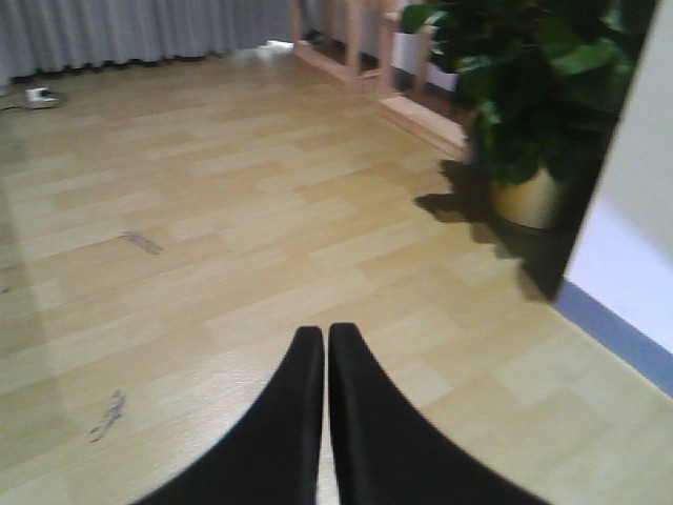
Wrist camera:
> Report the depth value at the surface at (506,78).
approximately 1458 mm
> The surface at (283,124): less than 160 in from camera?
yes
